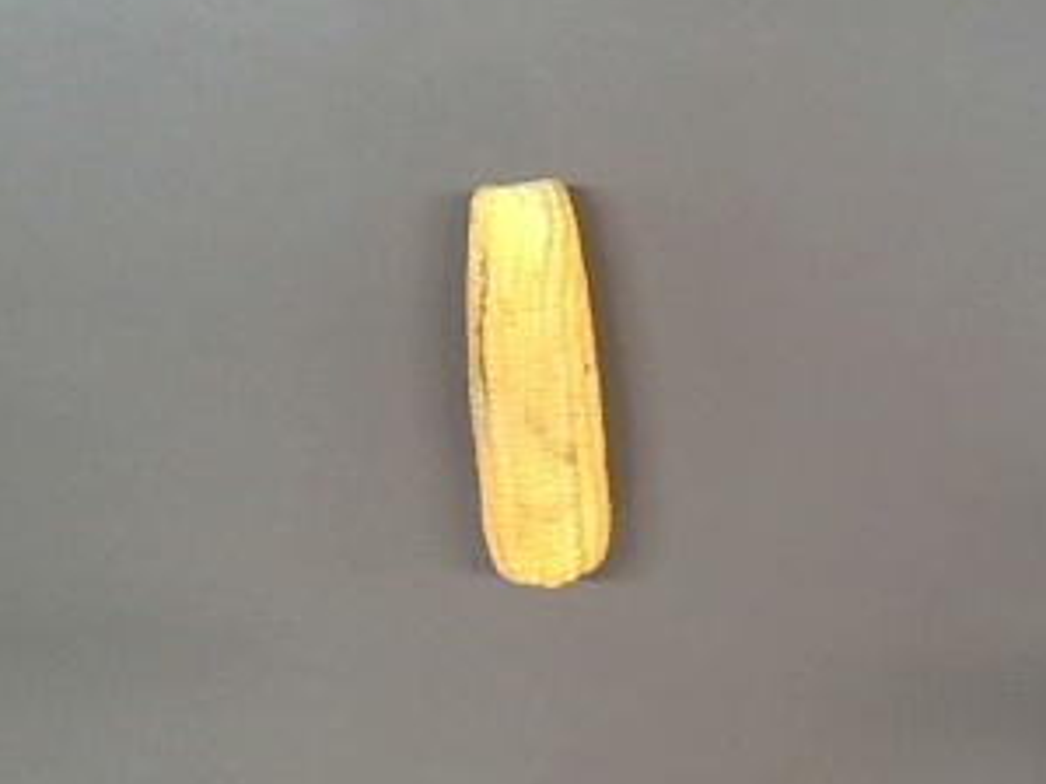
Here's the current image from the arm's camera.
(1) What's the grasp width for the corn at (536, 383) in m?
Solution: 0.048 metres.
(2) Guess the length of the corn at (536, 383). [m]
Solution: 0.149 metres.
